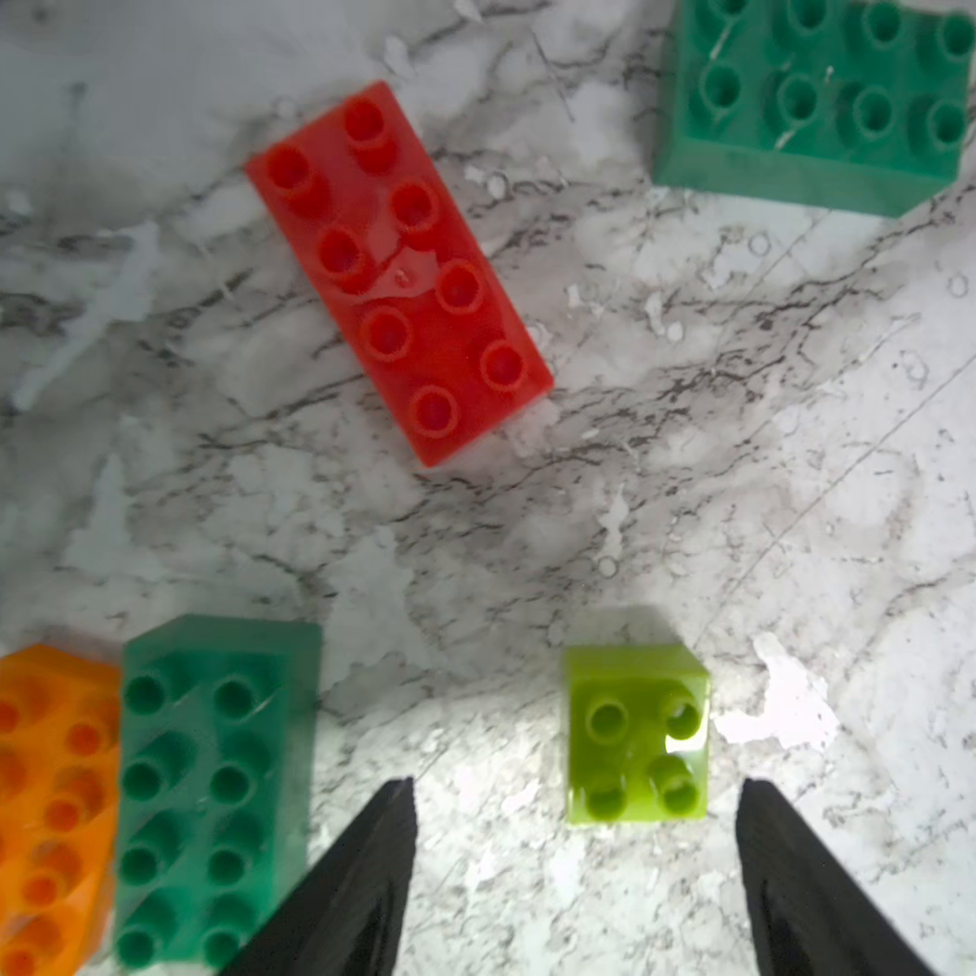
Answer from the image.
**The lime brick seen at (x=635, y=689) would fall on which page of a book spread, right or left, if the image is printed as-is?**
right

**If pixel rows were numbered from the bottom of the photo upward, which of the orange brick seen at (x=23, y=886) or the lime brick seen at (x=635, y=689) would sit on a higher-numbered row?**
the lime brick

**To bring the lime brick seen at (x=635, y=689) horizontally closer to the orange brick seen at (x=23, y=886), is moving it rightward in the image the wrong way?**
yes

